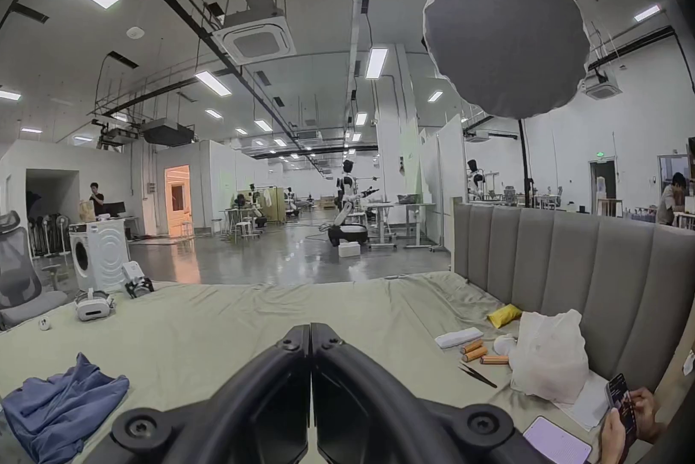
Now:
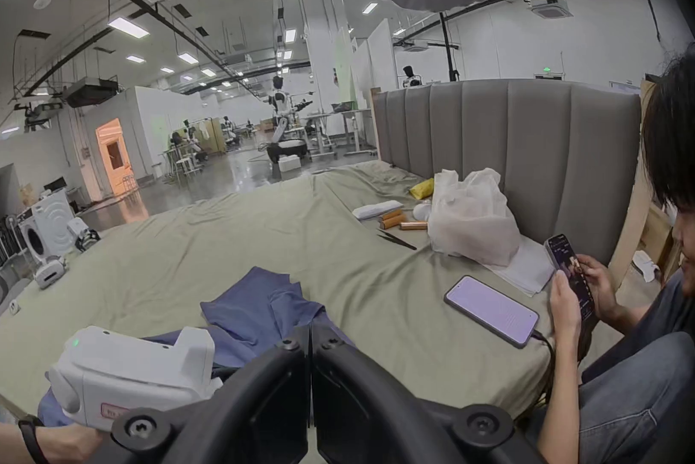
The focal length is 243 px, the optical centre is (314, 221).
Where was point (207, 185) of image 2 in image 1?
[262, 253]
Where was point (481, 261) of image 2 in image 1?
[553, 401]
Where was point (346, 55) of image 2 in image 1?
[415, 146]
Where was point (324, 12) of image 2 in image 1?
[394, 98]
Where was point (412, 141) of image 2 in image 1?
[493, 262]
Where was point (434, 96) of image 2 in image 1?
[524, 222]
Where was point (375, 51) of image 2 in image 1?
[444, 146]
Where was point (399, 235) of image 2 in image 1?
[480, 370]
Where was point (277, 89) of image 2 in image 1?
[346, 172]
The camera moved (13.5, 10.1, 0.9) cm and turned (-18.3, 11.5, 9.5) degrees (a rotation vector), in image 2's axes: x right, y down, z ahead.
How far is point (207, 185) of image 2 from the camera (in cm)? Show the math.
Same point in image 1: (262, 253)
Lens distortion: too large to triangulate
Depth ≈ 405.0 cm
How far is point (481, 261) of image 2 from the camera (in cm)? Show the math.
Same point in image 1: (553, 401)
Lens distortion: too large to triangulate
Depth ≈ 40.5 cm
